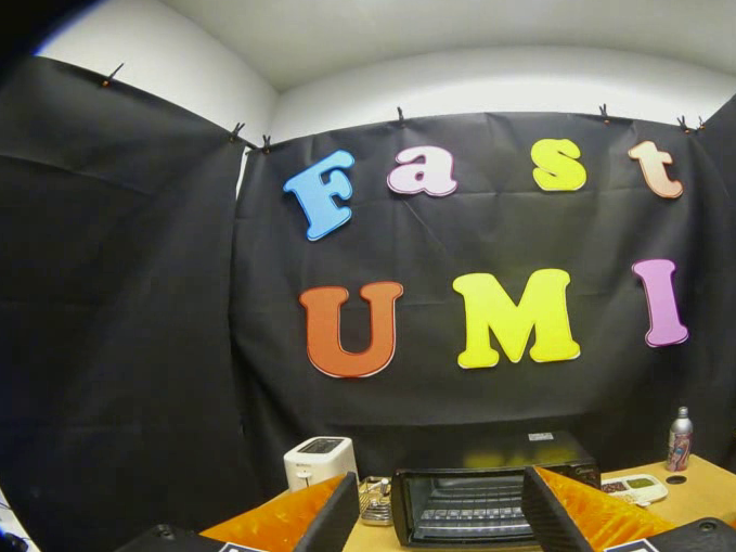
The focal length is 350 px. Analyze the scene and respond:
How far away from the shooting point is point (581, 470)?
0.330m

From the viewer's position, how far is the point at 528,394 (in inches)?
28.86

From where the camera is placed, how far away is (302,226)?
110.4cm

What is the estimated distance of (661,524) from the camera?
0.048m

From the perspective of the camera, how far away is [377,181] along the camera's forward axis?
107.5 centimetres

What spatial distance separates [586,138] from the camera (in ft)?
3.076

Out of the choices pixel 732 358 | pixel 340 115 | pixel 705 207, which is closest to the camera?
pixel 732 358

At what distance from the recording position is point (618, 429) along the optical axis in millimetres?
622

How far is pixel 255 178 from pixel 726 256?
5.198 ft

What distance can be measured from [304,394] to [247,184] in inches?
32.39

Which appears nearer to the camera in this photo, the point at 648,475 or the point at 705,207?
the point at 648,475

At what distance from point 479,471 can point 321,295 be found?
711 mm

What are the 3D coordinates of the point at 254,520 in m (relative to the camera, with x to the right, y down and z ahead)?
(-0.046, 0.090, 0.087)

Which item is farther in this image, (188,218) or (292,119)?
(292,119)

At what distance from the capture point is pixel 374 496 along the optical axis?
1.967ft

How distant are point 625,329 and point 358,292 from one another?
29.18 inches

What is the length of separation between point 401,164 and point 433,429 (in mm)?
903

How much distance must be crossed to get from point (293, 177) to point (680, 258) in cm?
125.8

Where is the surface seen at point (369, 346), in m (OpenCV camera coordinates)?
(0.000, 0.212, 0.912)

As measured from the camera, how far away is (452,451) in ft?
1.611

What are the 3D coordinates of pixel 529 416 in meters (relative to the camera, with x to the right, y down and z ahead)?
(0.385, 0.385, 0.709)

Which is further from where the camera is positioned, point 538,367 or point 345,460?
point 538,367

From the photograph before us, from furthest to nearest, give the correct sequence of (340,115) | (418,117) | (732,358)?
(340,115), (418,117), (732,358)
